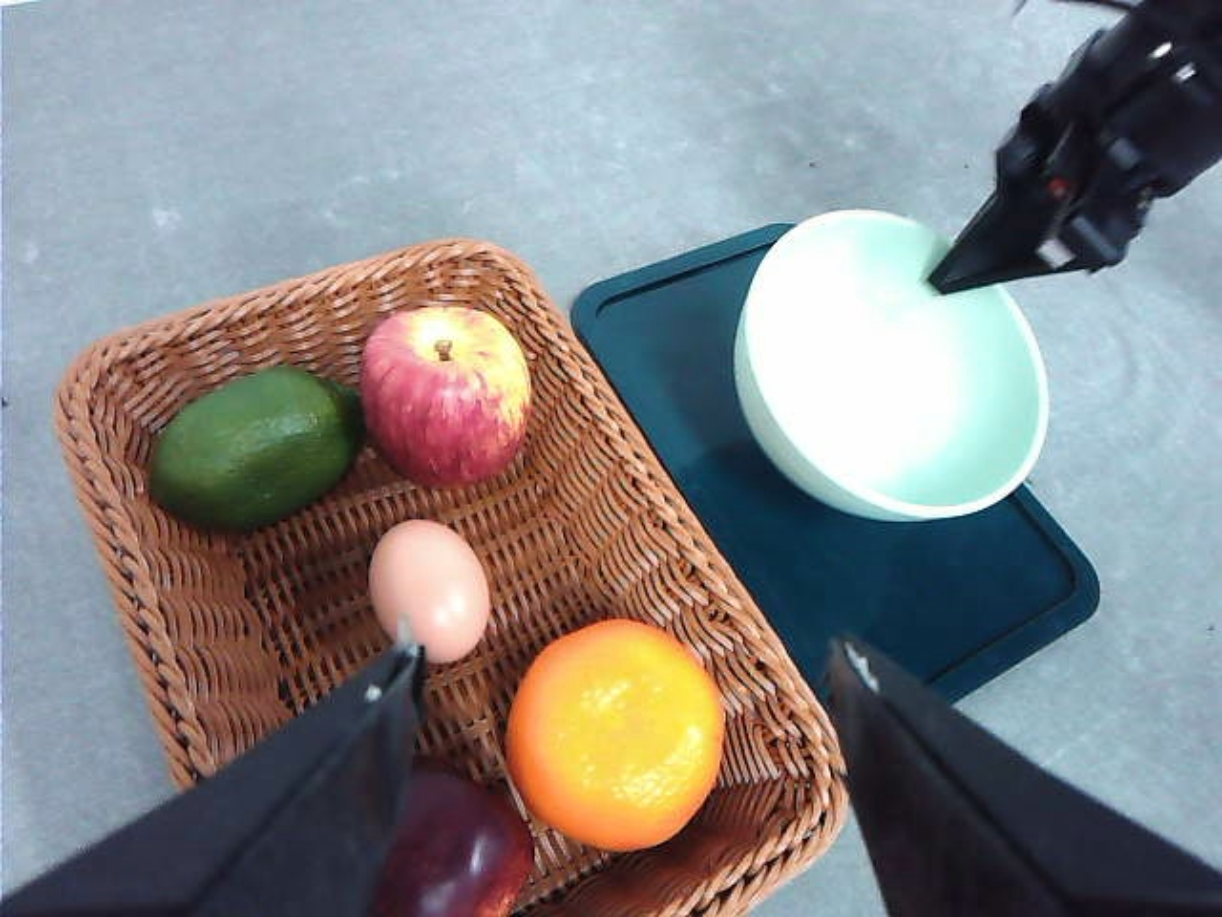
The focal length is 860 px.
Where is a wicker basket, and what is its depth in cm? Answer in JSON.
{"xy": [155, 612], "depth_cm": 29.6}
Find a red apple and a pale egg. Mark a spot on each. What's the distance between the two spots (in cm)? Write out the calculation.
Red apple: at (443, 396), depth ≈ 33.9 cm
Pale egg: at (430, 591), depth ≈ 32.7 cm
Difference across the image ≈ 7.4 cm
Depth difference = 33.9 - 32.7 = 1.2 cm
Total distance = sqrt(difference across the image^2 + depth difference^2) = sqrt(7.4^2 + 1.2^2) = 7.5 cm
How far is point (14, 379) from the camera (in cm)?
40.4
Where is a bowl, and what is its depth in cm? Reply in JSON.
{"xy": [888, 373], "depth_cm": 43.7}
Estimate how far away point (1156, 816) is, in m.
0.376
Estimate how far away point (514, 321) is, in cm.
40.1
